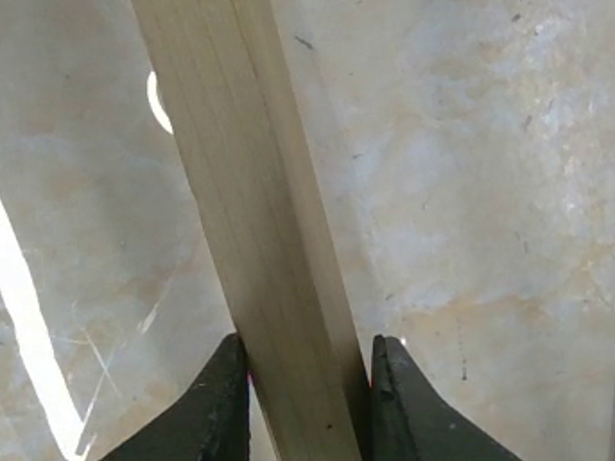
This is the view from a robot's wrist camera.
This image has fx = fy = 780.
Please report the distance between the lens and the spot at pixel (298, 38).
241 mm

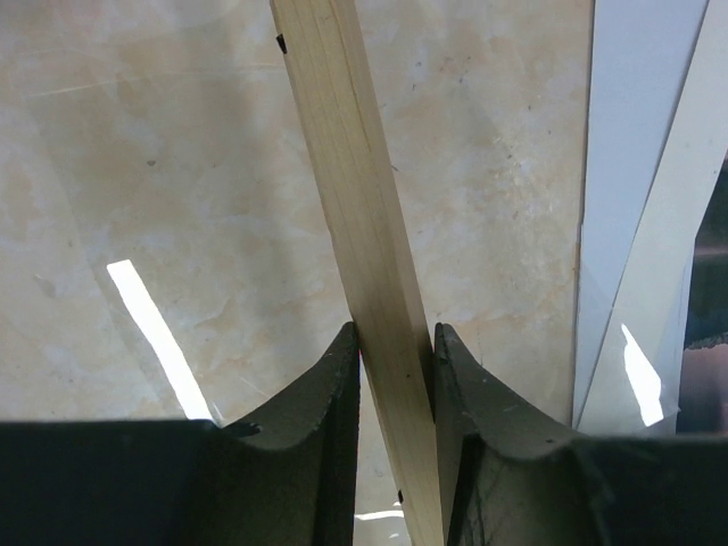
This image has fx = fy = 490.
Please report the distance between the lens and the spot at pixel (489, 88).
264 mm

